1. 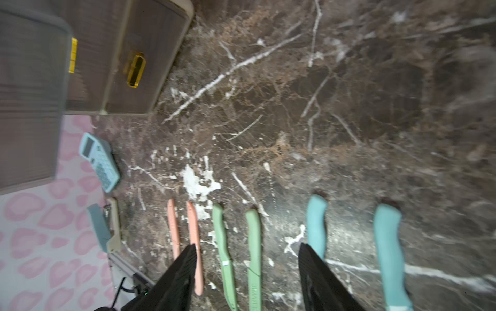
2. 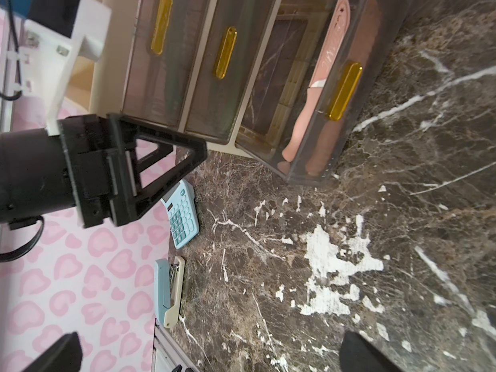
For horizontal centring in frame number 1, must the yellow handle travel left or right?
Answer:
right
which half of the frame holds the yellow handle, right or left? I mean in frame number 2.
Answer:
left
